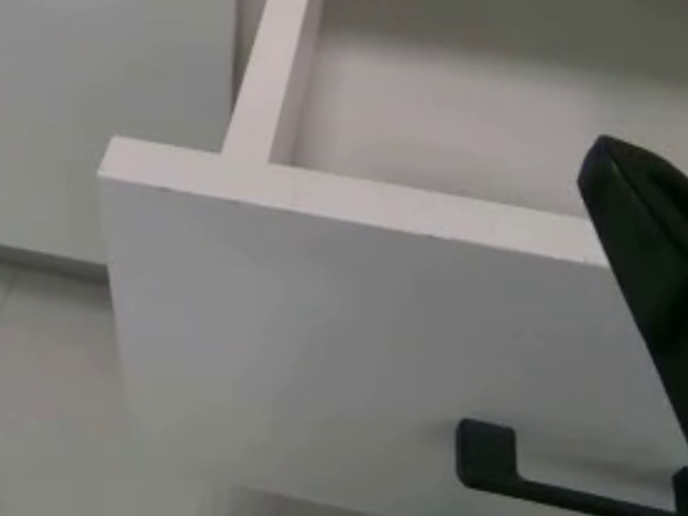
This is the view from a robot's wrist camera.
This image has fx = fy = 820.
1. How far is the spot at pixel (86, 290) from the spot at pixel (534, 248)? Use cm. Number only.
65.1
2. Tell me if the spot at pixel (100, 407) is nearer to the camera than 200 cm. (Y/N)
Y
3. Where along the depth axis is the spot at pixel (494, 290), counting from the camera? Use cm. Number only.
26.0
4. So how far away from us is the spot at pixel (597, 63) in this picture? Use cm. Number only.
58.0
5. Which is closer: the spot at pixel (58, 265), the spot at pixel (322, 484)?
spot at pixel (322, 484)
